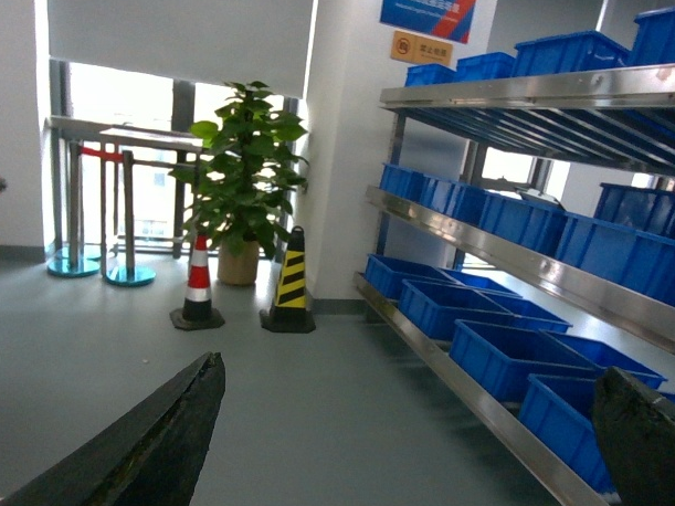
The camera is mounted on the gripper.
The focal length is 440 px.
Order the spot at (x=601, y=239) and the spot at (x=27, y=502) by distance to the camera: which is closest?
The spot at (x=27, y=502) is closer to the camera.
Order the spot at (x=601, y=440) and the spot at (x=486, y=80) by distance to the camera: which is closest?
The spot at (x=601, y=440) is closer to the camera.
Order the spot at (x=442, y=347) and the spot at (x=506, y=427) by distance to the camera: which is closest?
The spot at (x=506, y=427) is closer to the camera.
How far does the camera sit from the spot at (x=165, y=462)? (Unit: meters)
Approximately 0.08m.
